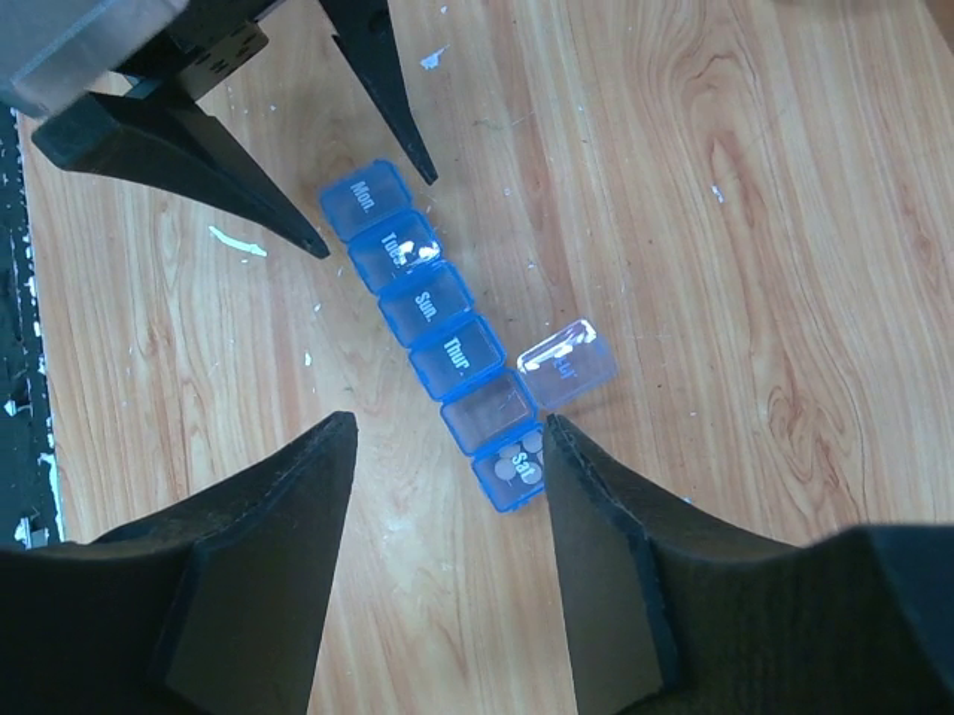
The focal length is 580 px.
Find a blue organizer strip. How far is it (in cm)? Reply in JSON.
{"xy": [488, 410], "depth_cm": 26.5}
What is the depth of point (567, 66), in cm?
29.3
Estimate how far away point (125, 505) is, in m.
0.29
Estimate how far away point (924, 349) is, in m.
0.27
